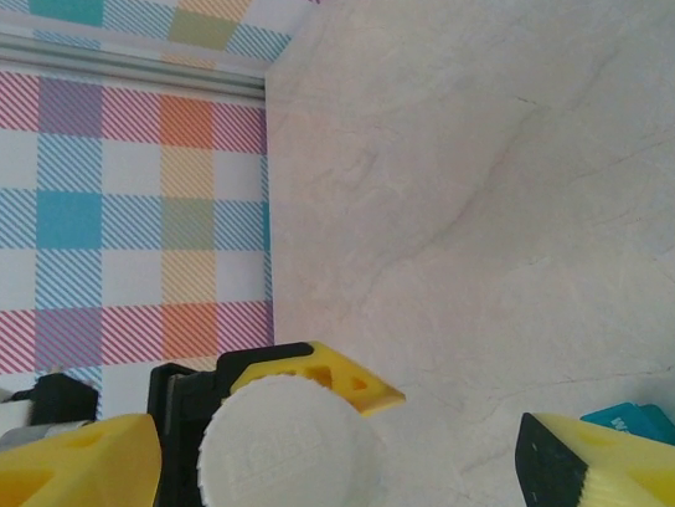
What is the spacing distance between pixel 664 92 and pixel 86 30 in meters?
0.723

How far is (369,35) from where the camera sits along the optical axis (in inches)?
20.82

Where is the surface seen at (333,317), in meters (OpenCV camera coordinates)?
(-0.006, 0.078, 0.599)

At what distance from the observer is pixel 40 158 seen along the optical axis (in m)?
0.709

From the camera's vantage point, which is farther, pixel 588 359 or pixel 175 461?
pixel 588 359

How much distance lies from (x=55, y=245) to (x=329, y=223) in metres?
0.417

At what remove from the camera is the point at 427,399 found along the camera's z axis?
436mm

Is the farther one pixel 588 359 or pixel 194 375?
pixel 588 359

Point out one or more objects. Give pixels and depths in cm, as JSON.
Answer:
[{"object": "cap", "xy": [293, 461], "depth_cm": 11.6}]

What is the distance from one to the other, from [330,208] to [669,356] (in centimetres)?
40.6

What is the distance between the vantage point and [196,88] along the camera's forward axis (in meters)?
0.827

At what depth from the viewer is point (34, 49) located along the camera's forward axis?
70.3 cm

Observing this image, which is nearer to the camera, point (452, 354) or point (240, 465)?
point (240, 465)

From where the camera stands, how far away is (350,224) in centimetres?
56.3

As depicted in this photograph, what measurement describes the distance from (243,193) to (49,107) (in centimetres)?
32.2

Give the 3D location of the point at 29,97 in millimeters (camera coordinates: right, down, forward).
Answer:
(-459, -232, 712)

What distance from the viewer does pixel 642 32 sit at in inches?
10.75

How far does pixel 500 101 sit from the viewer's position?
36.4 centimetres
